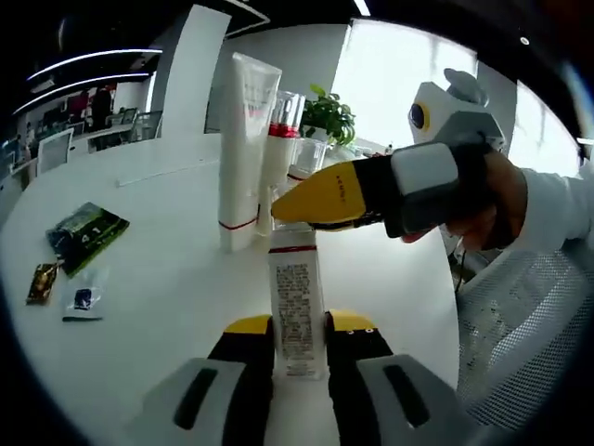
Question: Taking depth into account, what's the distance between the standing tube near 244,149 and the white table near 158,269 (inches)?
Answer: ~5.4 inches

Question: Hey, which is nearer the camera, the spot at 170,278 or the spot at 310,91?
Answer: Going with the spot at 170,278.

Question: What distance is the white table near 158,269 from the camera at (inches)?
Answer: The camera is 5.8 inches from the white table near 158,269.

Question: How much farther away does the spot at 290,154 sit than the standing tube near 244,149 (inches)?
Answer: About 1.8 inches further away.

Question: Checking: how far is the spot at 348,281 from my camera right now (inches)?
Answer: I'd estimate 7.8 inches.

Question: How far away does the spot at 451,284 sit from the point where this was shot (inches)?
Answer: Roughly 8.6 inches from the viewpoint.

